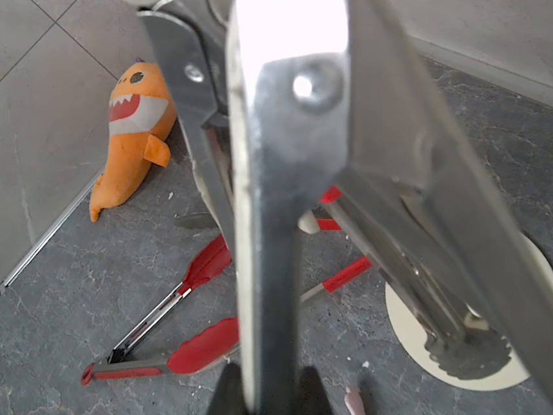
- How far is the spot at (117, 147) away from the spot at (457, 10)? Give it in cm. Use a full sentence.
- From the spot at (117, 147) to the spot at (457, 10) it is 45.8 cm.
- Checking: how far is the spot at (95, 352) from the spot at (342, 406)? Give it in cm. Use a full sentence.
- The straight-line distance between the spot at (95, 352) and the spot at (342, 406) is 31.8 cm.
- Quick one: the spot at (95, 352) nearer the lens than the spot at (342, 406)?
- No
- Between the spot at (97, 75) and the spot at (151, 252), which is nearer the lens? Use a full sentence.
- In this photo, of the spot at (151, 252) and the spot at (97, 75), the one closer to the camera is the spot at (151, 252).
- Give me the range from the camera to the spot at (316, 379). Give it in cm. Use a full sentence.
- The spot at (316, 379) appears at a camera distance of 9.3 cm.
